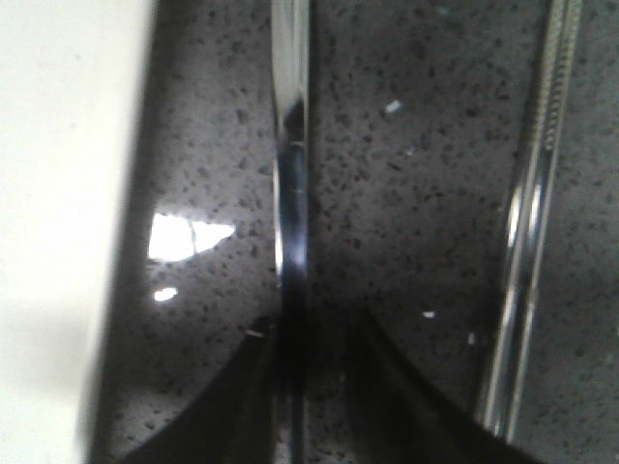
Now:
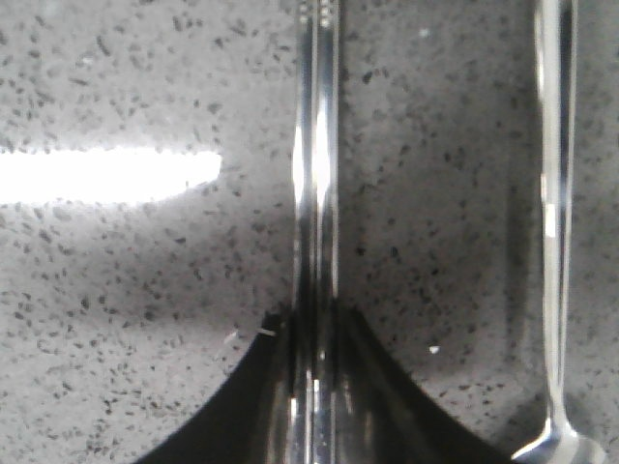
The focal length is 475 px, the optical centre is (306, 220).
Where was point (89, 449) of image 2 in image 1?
out of view
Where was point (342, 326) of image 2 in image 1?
on the gripper
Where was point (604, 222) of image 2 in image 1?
out of view
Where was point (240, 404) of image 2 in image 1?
on the gripper
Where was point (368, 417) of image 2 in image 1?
on the gripper
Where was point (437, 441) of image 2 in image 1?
on the gripper
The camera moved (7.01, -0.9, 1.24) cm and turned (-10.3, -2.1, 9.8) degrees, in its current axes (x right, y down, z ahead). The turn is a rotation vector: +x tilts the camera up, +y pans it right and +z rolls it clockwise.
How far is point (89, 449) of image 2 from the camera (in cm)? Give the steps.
In image 1: out of view, so can't triangulate
Estimated depth ~ 13.3 cm
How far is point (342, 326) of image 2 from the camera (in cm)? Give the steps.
In image 1: it moves with the camera, so can't triangulate
Estimated depth ~ 10.6 cm
